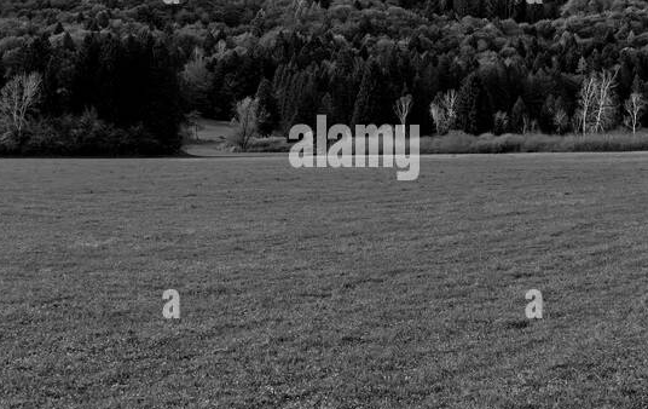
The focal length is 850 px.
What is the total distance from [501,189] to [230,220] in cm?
1880

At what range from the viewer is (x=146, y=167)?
70579 millimetres

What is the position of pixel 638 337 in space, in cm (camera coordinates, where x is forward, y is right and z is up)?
(1356, 512, -215)

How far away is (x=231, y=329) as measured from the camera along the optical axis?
1464cm

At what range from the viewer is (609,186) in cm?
4565

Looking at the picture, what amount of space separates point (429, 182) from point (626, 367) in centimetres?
3944

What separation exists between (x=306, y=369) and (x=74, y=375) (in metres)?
3.22

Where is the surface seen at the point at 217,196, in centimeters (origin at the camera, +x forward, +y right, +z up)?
(4203, -527, 38)

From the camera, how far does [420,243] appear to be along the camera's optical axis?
82.2 ft

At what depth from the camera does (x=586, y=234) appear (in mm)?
26774

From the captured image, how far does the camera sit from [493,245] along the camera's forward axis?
81.3 ft

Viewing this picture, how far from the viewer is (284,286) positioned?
18557 mm

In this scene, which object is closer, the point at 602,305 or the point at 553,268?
the point at 602,305

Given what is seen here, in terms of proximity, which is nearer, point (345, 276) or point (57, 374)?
point (57, 374)

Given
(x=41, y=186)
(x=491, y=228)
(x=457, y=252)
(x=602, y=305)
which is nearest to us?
(x=602, y=305)

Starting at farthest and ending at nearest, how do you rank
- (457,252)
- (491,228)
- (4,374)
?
(491,228) > (457,252) > (4,374)

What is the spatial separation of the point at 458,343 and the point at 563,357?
5.89ft

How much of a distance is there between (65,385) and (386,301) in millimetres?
7121

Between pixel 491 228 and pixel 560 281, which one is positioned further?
pixel 491 228

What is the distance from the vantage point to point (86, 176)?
59577mm

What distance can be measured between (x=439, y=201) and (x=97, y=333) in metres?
26.0

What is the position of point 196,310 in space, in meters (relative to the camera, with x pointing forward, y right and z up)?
(16.27, -2.43, -2.03)

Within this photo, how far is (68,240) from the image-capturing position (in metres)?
26.5
